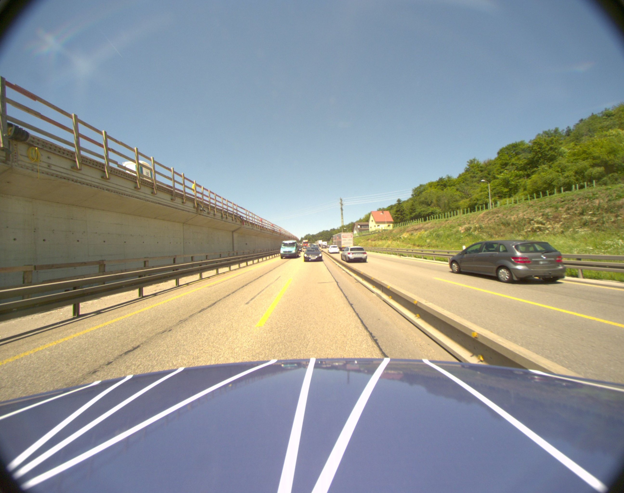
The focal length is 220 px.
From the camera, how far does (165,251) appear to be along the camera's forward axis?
14.2 meters

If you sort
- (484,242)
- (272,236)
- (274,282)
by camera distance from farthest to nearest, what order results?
(272,236) → (484,242) → (274,282)

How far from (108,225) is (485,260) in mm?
16798

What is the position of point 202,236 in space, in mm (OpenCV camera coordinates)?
(-9630, -1100, 19095)

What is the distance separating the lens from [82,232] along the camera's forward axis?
9217 millimetres

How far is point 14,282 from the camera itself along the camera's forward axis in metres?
7.04

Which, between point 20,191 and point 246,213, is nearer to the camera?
point 20,191

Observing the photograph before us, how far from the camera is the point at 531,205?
25632 millimetres

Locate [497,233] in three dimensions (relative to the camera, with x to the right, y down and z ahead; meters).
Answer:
(21.81, -1.84, 25.92)

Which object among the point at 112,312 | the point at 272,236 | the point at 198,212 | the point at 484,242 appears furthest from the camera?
the point at 272,236

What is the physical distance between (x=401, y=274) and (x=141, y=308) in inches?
445

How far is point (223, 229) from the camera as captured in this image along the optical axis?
22.8 m

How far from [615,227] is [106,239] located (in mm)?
32077

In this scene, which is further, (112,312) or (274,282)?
(274,282)

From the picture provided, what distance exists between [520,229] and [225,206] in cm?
3041

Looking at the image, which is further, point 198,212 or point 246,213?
point 246,213

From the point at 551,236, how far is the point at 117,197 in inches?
1187

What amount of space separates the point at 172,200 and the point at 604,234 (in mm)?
30064

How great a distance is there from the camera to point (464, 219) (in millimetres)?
34713

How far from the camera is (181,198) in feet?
47.2

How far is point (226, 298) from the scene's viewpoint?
24.1ft

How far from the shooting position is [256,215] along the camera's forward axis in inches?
1288

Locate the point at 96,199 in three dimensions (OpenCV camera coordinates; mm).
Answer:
(-8924, -2048, 9044)
